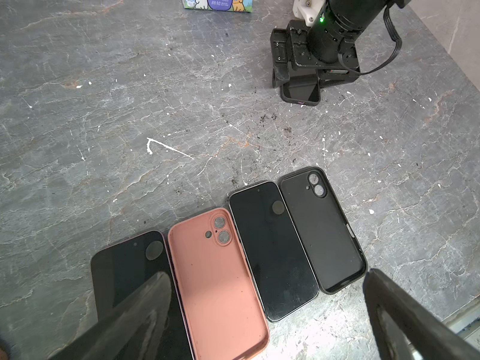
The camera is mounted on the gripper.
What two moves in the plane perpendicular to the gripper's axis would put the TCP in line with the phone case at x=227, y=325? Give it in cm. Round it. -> Go 4 centimeters left and 15 centimeters down.
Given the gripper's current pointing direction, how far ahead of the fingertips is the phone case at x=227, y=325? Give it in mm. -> About 62 millimeters, forward only.
